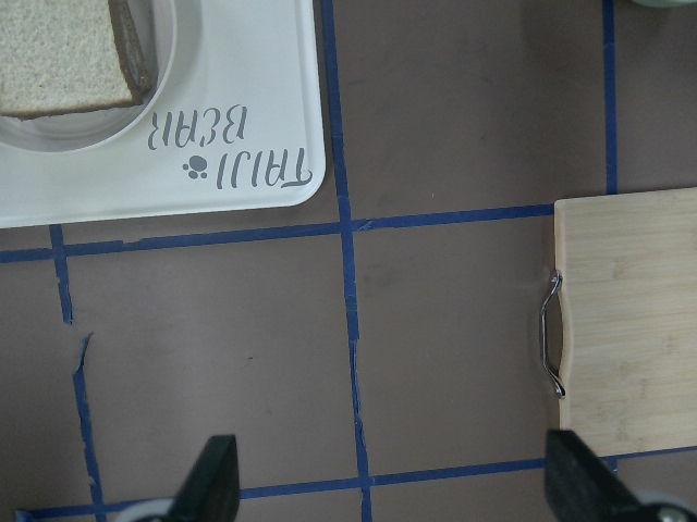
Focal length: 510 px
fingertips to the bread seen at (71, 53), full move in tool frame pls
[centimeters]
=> left by 22; up by 19; forward by 23
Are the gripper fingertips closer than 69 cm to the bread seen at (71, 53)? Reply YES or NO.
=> YES
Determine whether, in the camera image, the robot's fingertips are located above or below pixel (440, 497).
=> above
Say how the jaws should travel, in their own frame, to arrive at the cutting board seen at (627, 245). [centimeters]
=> right by 23; up by 4; forward by 29
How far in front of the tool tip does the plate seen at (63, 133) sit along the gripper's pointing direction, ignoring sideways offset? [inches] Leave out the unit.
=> 11
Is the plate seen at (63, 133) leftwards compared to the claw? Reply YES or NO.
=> YES
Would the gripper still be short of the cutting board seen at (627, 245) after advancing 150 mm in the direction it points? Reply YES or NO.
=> YES
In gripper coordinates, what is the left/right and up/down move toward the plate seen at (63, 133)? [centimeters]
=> left by 25; up by 13
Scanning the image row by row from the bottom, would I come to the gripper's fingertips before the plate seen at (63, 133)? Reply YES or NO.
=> YES
